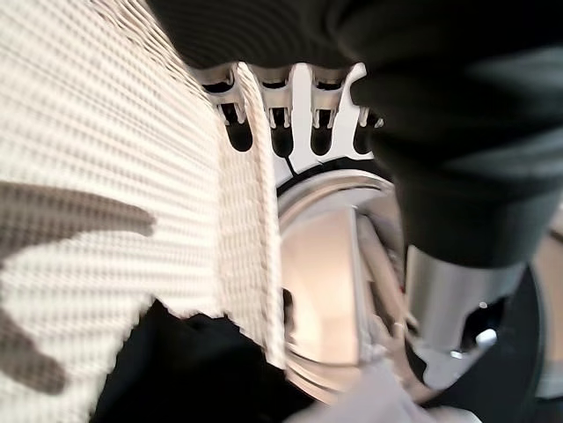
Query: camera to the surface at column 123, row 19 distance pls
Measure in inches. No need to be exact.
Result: 9 inches
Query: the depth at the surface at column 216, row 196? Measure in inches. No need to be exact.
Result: 12 inches
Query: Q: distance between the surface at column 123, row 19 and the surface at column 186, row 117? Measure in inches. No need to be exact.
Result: 4 inches
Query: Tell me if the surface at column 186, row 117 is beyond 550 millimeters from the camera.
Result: No
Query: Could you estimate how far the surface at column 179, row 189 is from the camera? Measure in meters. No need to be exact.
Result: 0.26 meters
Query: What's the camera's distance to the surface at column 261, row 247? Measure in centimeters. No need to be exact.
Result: 27 centimeters
